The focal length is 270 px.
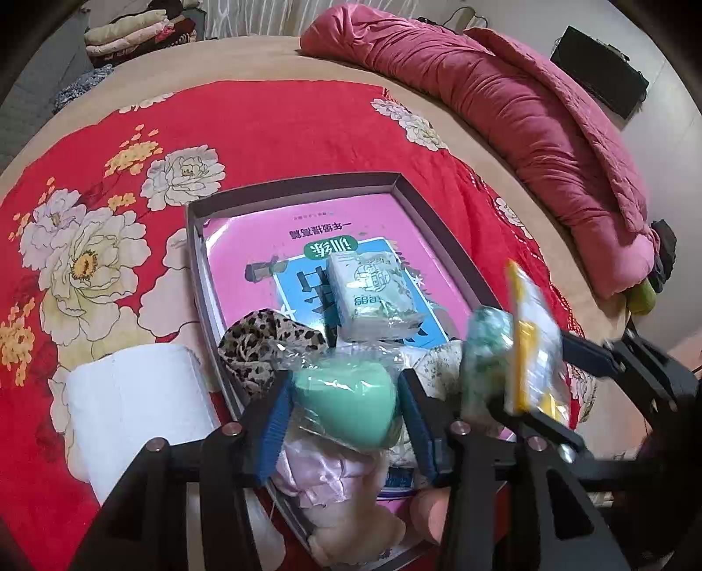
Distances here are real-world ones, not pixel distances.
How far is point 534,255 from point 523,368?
33.2cm

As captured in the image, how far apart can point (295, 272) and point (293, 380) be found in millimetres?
121

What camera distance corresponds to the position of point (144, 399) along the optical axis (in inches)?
3.44

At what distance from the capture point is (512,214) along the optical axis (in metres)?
0.351

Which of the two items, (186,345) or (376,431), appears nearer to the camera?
(376,431)

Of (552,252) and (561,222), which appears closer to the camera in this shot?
(552,252)

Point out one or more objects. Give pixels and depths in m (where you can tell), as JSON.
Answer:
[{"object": "pale pink cloth", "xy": [324, 474], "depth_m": 0.108}, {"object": "leopard-print cloth", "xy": [267, 343], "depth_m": 0.148}, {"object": "dark tray", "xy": [303, 187], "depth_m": 0.236}, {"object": "clear bag", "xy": [346, 406]}, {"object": "red floral blanket", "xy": [272, 128], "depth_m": 0.314}, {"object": "rolled pink quilt", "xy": [526, 110], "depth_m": 0.376}]

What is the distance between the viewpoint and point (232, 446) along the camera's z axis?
67mm

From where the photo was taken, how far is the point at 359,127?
366 mm

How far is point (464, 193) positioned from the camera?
34.0 centimetres

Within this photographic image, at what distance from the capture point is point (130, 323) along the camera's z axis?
0.518 feet

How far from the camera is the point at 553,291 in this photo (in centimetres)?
30.4

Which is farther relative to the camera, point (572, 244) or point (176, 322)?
point (572, 244)

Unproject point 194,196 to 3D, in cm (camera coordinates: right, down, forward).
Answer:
(-16.2, -11.6, 23.4)

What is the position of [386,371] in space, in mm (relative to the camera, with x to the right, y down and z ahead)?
(16, 26, 108)

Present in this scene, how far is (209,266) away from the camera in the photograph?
0.191 m

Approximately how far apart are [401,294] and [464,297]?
0.108 m

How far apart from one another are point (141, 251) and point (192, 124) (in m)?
0.243
